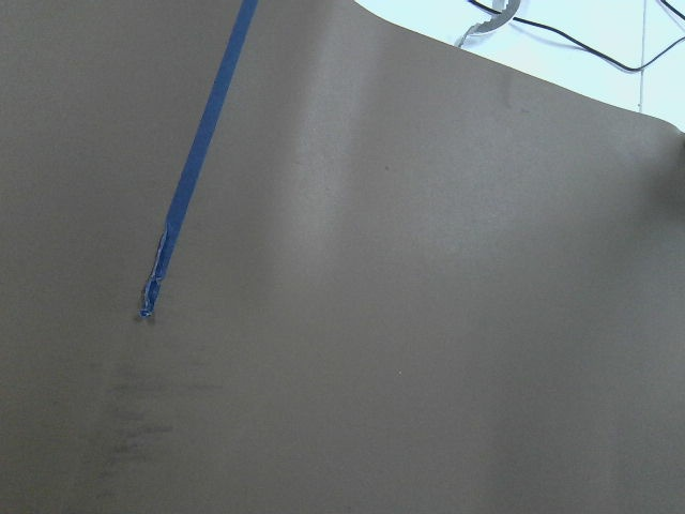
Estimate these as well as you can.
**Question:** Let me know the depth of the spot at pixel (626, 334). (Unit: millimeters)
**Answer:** 353mm

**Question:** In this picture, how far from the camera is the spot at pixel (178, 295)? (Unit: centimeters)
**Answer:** 29.0cm

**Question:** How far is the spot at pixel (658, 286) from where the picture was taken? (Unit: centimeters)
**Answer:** 36.9cm

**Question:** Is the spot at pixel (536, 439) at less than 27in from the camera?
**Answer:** Yes

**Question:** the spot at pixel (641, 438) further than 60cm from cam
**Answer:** No

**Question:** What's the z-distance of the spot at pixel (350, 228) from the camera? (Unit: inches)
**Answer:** 12.8in

